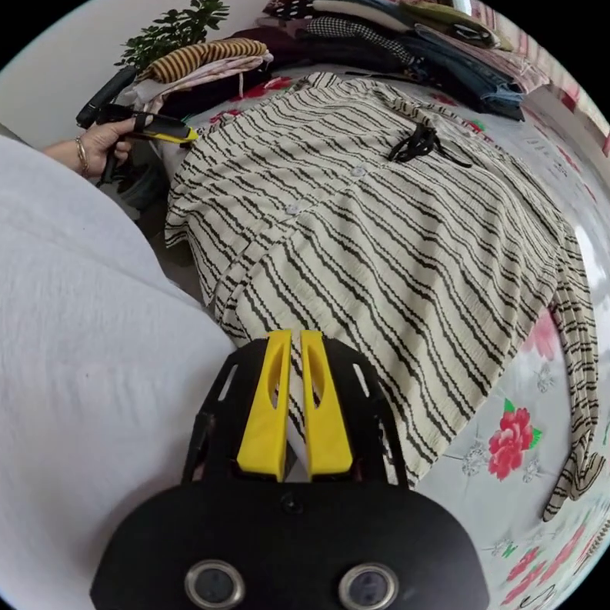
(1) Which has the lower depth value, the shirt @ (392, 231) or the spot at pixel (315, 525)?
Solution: spot at pixel (315, 525)
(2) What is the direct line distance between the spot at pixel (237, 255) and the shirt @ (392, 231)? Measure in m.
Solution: 0.223
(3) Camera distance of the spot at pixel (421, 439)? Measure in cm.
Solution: 20.4
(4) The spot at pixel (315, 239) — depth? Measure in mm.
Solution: 292
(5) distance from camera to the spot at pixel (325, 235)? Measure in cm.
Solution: 29.5
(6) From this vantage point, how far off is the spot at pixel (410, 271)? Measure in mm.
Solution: 267
